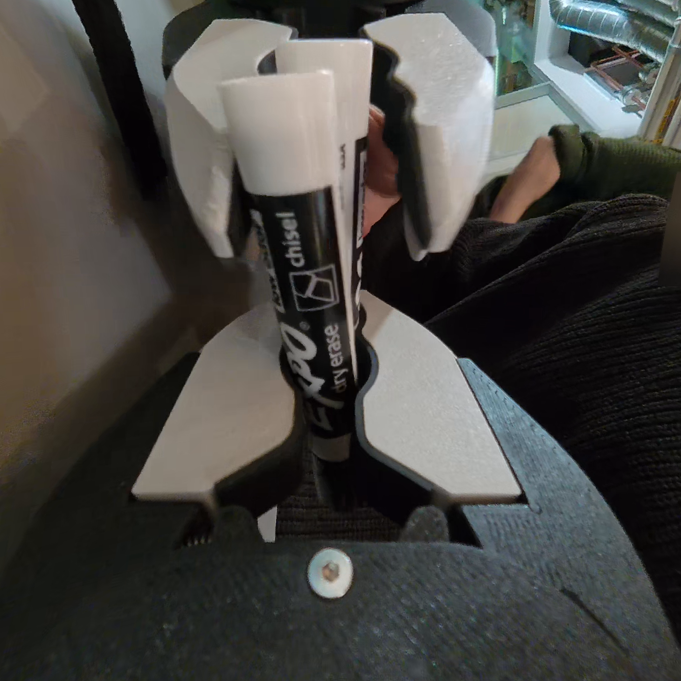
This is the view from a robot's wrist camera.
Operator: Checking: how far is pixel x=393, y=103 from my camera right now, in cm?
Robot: 8.2 centimeters
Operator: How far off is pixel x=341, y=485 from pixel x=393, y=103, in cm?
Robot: 10.0 centimeters
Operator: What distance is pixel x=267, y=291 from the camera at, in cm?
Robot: 22.8 centimeters
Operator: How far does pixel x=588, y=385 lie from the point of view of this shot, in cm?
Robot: 24.2 centimeters
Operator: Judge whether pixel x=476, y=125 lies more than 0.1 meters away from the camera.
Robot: no
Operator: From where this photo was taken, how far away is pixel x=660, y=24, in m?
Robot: 2.369 meters
